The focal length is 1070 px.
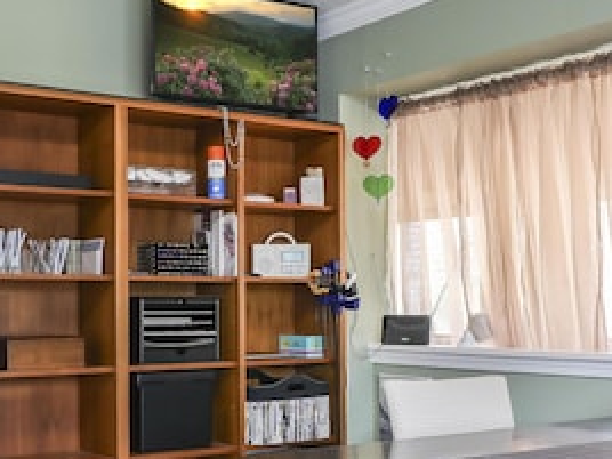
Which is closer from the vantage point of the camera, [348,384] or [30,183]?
[30,183]

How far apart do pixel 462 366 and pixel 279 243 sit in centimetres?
92

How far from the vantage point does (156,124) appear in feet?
14.1

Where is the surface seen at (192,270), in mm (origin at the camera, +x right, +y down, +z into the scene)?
(-440, 159, 4158)

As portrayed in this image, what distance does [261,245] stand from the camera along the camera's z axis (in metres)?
4.43

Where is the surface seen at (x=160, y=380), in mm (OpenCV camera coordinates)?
(-538, 556, 3975)

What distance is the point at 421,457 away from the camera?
105 inches

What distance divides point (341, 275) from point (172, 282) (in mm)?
726

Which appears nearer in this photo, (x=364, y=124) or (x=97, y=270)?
(x=97, y=270)

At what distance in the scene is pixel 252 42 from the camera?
4.38m

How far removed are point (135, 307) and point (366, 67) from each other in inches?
57.1

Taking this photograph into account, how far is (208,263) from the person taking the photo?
4214 mm

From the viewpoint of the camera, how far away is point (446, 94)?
4609 mm

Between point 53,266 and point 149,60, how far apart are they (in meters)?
0.98

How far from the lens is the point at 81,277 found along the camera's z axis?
3.82 meters

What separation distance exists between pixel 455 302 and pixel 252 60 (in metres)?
1.34

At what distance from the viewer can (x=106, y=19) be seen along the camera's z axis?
167 inches

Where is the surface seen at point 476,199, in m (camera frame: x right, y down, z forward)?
(0.70, -0.13, 4.57)

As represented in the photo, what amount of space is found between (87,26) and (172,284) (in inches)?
43.0

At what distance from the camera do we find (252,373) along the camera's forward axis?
14.8 feet

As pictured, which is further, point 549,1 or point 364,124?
point 364,124
